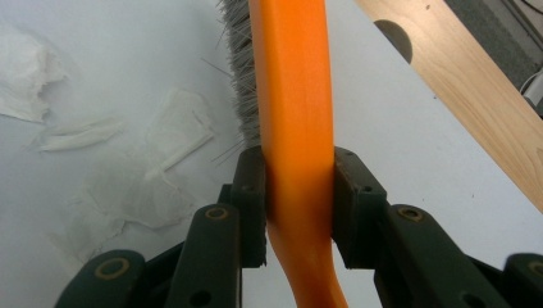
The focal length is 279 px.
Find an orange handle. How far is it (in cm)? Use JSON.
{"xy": [295, 129], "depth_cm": 8.6}
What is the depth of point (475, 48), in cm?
26.8
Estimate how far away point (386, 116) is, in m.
0.207
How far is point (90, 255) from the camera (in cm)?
14.7
